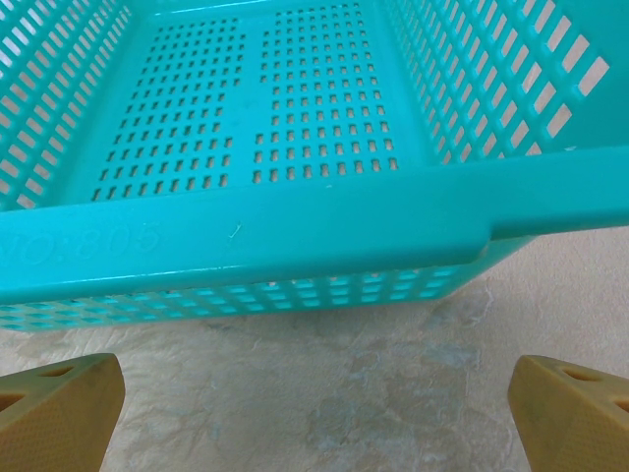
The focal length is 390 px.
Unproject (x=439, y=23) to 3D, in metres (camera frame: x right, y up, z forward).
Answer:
(0.064, 0.106, 0.193)

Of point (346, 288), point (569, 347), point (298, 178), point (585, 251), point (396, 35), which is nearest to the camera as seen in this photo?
point (346, 288)

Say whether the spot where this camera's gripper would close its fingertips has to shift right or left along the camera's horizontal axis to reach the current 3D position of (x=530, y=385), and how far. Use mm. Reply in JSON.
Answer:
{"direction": "right", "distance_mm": 48}

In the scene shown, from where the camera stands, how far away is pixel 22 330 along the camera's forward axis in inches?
6.61

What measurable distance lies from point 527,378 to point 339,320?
0.268 ft

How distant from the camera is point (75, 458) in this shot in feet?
0.259

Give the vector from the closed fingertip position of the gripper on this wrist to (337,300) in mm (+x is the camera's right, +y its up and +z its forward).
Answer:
(8, 10, 44)

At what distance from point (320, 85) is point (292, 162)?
0.236 ft

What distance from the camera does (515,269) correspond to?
0.539ft

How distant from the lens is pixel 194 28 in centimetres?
31.4

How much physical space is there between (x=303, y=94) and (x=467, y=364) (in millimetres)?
182

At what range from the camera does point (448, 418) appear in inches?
5.29

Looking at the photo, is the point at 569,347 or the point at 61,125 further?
the point at 61,125

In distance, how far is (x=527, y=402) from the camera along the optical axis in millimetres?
87

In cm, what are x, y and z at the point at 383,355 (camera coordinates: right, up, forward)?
(2.8, -4.7, 14.9)

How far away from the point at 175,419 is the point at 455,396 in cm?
10.3

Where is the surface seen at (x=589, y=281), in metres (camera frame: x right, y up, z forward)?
(0.114, -0.020, 0.158)

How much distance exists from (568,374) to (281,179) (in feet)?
0.501

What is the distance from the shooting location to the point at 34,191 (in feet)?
0.654

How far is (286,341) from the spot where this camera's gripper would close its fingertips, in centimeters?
6.4

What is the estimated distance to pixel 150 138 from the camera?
0.235 metres

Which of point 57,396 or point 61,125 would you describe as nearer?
point 57,396

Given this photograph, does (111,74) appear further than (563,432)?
Yes

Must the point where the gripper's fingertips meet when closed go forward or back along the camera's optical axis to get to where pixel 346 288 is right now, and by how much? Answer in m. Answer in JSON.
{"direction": "forward", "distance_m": 0.027}

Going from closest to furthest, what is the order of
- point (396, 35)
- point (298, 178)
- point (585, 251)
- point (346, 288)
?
point (346, 288), point (585, 251), point (298, 178), point (396, 35)

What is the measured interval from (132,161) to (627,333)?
0.250 meters

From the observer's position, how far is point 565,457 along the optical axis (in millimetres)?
75
